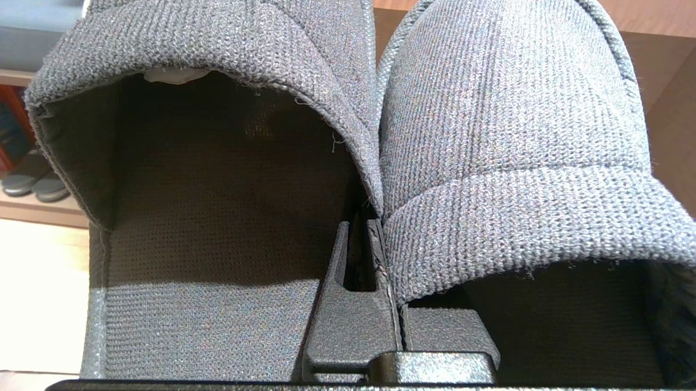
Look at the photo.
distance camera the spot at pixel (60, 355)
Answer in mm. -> 694 millimetres
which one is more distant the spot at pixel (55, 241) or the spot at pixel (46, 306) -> The spot at pixel (55, 241)
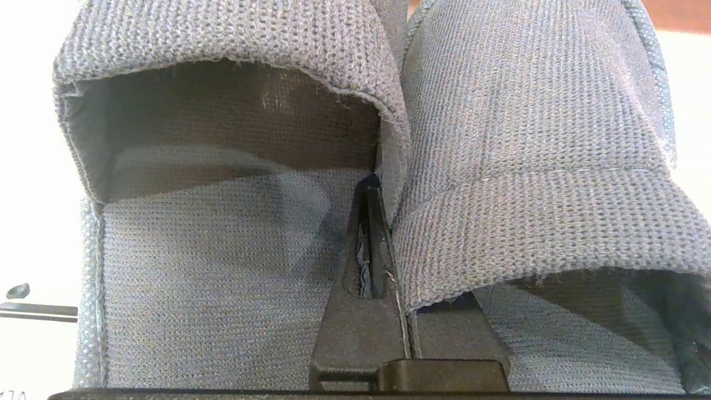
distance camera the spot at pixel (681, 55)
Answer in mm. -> 657 millimetres
